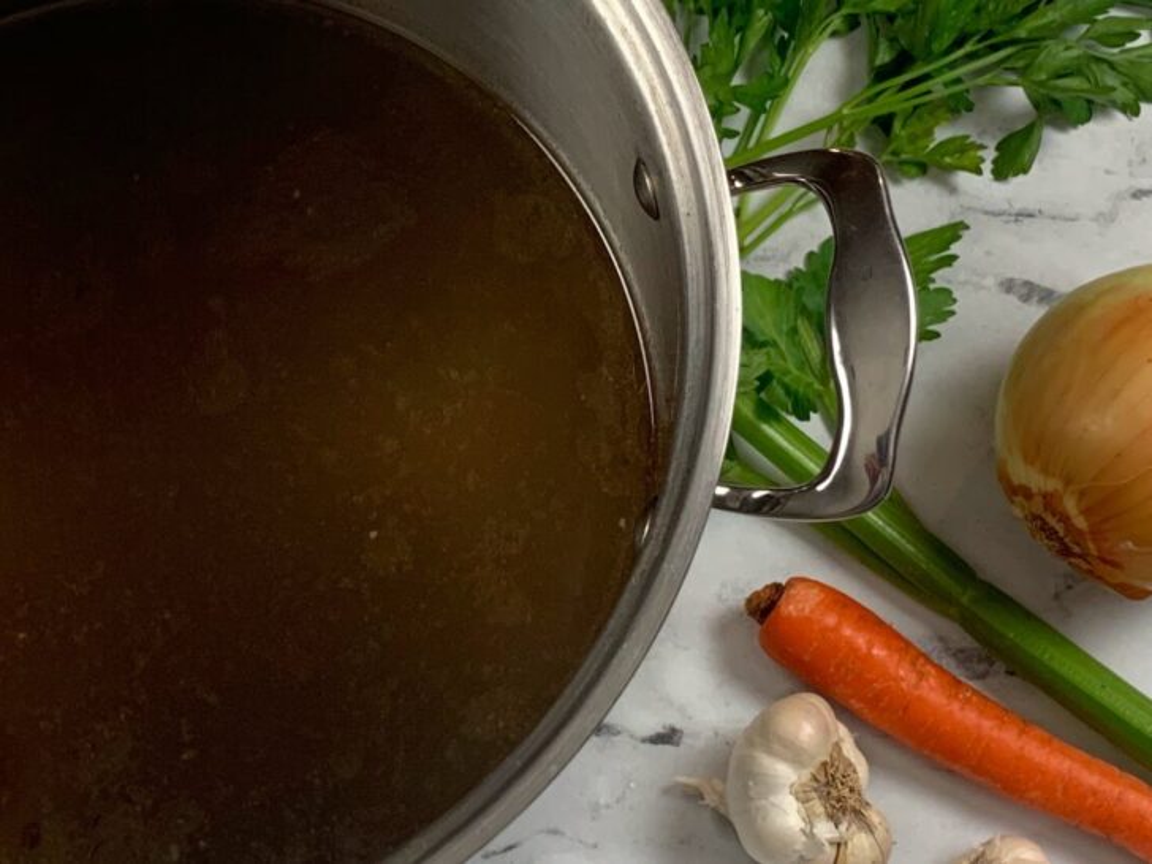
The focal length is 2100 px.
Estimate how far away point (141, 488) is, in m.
0.598
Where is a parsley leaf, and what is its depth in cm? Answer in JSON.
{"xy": [803, 322], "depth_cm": 64.4}
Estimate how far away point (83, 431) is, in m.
0.602
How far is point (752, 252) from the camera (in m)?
0.680
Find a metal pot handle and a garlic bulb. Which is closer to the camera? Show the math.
Metal pot handle: pixel (848, 334), depth ≈ 56.9 cm
Garlic bulb: pixel (1005, 852), depth ≈ 65.0 cm
Depths: 56.9 < 65.0
Closer: metal pot handle
